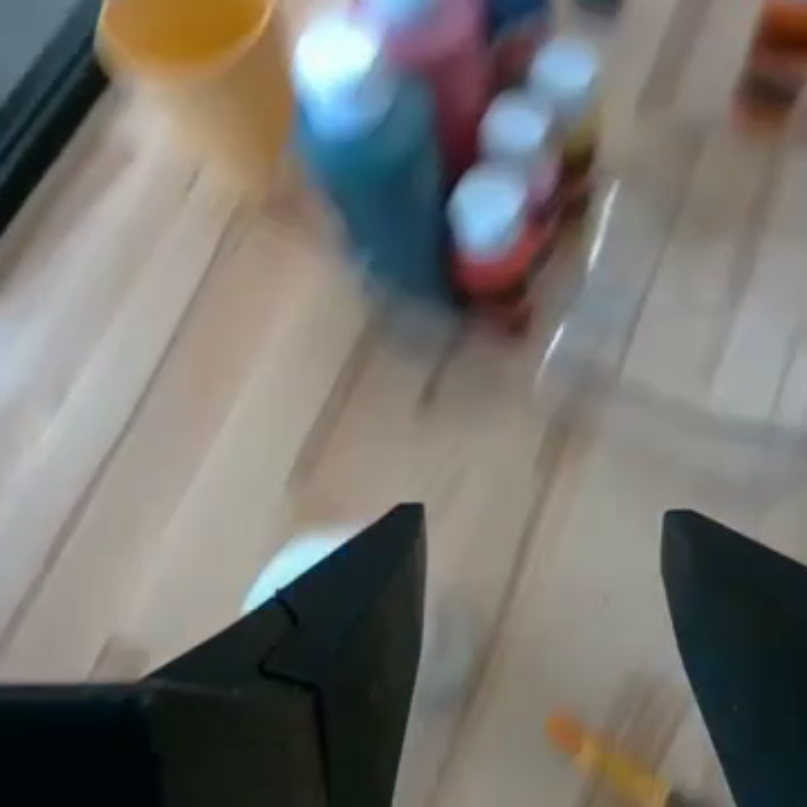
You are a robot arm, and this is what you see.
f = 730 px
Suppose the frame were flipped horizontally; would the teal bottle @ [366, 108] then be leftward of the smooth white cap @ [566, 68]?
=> No.
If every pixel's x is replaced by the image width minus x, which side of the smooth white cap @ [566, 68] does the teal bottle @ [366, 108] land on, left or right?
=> Right.
